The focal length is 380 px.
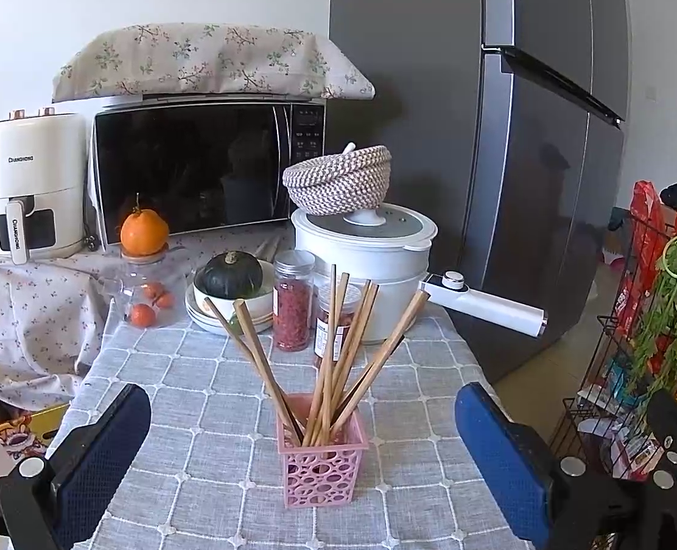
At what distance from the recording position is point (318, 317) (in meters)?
0.514

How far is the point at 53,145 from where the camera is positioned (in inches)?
20.29

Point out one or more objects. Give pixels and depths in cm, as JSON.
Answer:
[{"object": "long handle", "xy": [485, 306], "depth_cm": 54.1}, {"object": "pink perforated holder", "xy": [322, 462], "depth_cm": 29.9}, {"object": "microwave", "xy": [208, 167], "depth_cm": 64.6}, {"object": "grey checked tablecloth", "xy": [238, 544], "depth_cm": 27.6}, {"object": "dark squash", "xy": [232, 282], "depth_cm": 57.7}, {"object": "white pot", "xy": [366, 264], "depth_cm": 52.7}]

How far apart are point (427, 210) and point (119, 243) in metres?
0.628

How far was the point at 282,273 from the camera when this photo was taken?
515 mm

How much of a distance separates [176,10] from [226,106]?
0.470 meters

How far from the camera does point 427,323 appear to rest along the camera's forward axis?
2.178ft

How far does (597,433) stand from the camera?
19.57 inches

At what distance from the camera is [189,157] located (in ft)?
2.029

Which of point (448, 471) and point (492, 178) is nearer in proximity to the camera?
point (448, 471)

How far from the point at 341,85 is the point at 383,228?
31.6 centimetres

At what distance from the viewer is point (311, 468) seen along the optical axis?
301 millimetres

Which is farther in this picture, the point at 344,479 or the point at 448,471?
the point at 448,471

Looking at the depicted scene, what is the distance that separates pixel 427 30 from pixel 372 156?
15.27 inches

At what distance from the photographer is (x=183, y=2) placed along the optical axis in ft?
2.430

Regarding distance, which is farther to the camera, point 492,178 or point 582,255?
point 582,255

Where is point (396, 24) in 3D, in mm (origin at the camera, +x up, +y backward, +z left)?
(579, -723, -146)

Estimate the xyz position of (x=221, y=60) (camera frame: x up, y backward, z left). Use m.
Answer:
(0.378, -0.556, 0.196)
